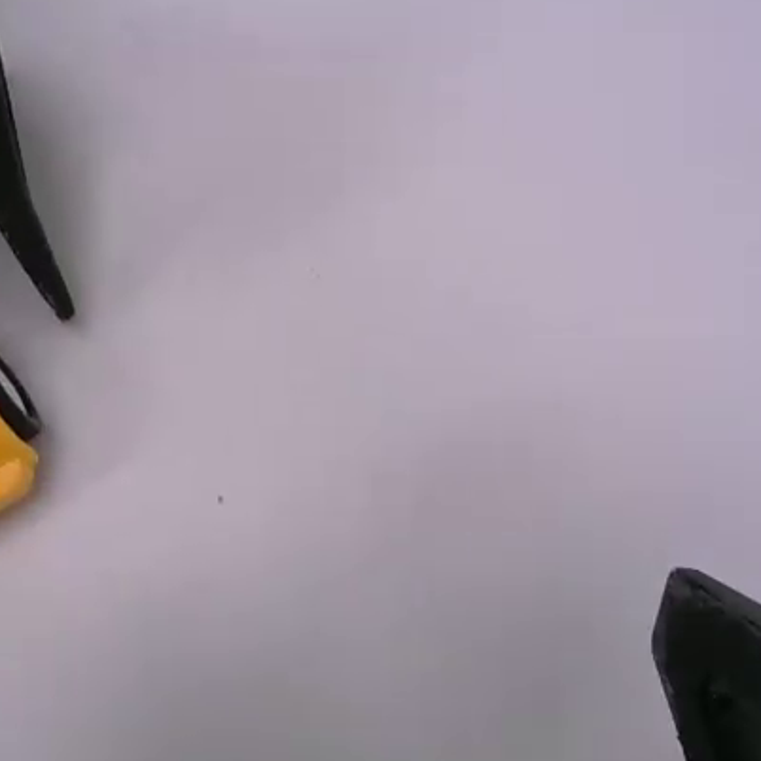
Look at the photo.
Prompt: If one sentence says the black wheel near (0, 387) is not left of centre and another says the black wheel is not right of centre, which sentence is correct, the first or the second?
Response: The second

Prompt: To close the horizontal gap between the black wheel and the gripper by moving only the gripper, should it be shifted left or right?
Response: Left

